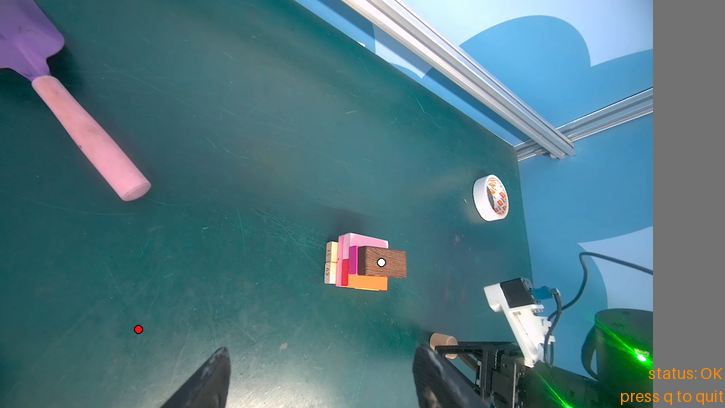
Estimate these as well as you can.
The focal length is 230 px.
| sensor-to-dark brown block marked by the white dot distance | 0.250 meters |
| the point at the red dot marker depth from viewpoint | 0.201 meters |
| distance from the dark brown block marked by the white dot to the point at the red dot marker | 0.235 meters |
